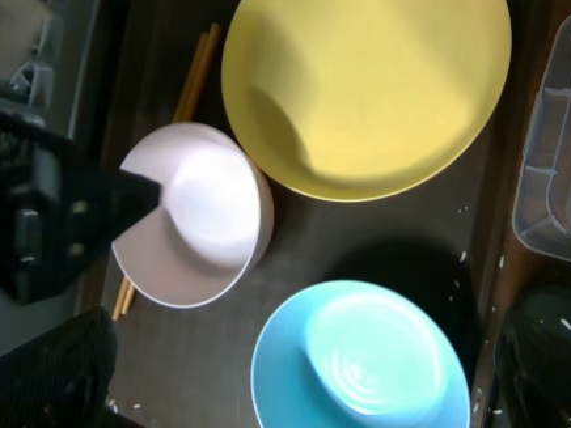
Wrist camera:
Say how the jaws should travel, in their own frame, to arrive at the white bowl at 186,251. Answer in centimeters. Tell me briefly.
Move 8.7 centimeters left, 10.5 centimeters down and 20.1 centimeters forward.
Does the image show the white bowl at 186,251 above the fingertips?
Yes.
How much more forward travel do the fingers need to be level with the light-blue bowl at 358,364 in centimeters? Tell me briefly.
12.8 centimeters.
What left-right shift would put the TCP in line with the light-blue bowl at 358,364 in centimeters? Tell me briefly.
About 3.6 centimeters right, I think.
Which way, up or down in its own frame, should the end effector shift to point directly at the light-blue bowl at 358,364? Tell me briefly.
Move the gripper down.
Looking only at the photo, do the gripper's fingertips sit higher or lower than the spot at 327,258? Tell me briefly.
The gripper's fingertips are lower in the photo.
